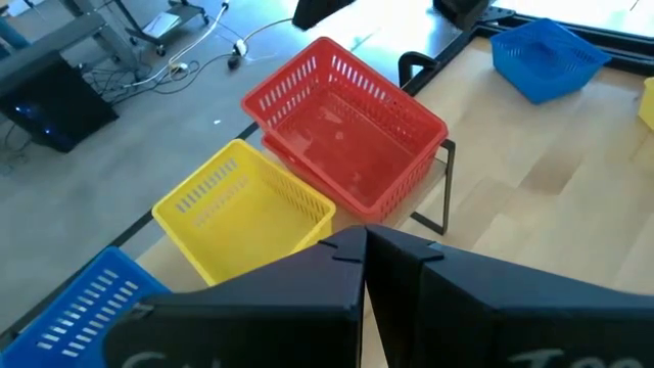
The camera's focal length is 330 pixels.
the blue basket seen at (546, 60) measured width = 6.0 in.
